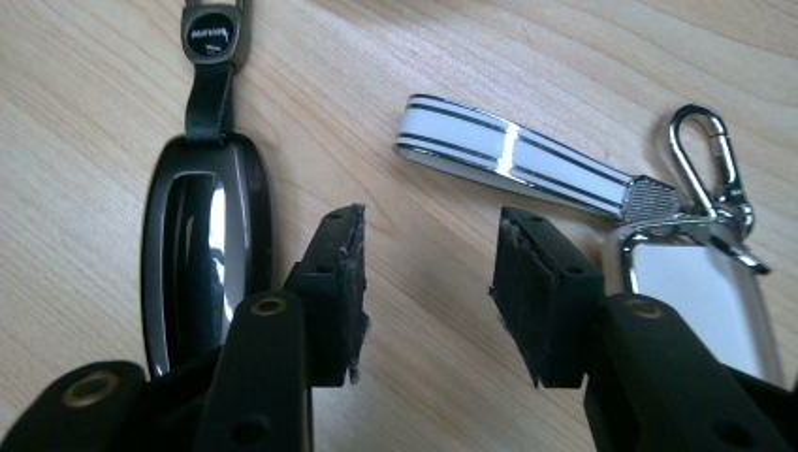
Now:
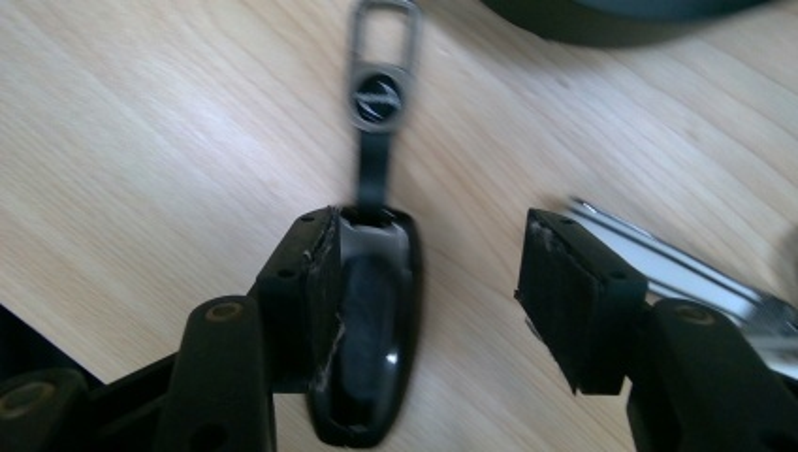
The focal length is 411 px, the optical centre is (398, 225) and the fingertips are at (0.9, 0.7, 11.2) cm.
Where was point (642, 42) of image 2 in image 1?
out of view
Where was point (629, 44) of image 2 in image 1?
out of view
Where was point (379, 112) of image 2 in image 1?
[213, 45]
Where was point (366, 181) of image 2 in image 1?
[194, 107]
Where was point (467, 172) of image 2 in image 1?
[313, 100]
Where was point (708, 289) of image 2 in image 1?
[581, 175]
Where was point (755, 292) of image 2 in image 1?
[627, 174]
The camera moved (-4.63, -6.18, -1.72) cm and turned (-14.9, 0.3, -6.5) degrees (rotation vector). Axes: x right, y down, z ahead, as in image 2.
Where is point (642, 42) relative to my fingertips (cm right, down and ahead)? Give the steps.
Same point in image 1: out of view, so can't triangulate
Depth by eye ≈ 12.1 cm
Right of the camera ≈ 7.3 cm
Down from the camera ≈ -5.5 cm
Offset = (right, down, depth) − fingertips = (7.3, -5.5, 12.1) − (0.9, 0.7, 11.2) = (6.4, -6.2, 0.9) cm
Between the fingers? no
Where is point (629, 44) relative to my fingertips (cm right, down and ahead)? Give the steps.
Same point in image 1: out of view, so can't triangulate
Depth by eye ≈ 12.5 cm
Right of the camera = (x − centre x) × depth / focal length = (629 − 398) × 12.5 / 411 = 7.0 cm
Down from the camera = (y − centre y) × depth / focal length = (44 − 225) × 12.5 / 411 = -5.5 cm
Offset = (right, down, depth) − fingertips = (7.0, -5.5, 12.5) − (0.9, 0.7, 11.2) = (6.1, -6.2, 1.3) cm
Between the fingers? no
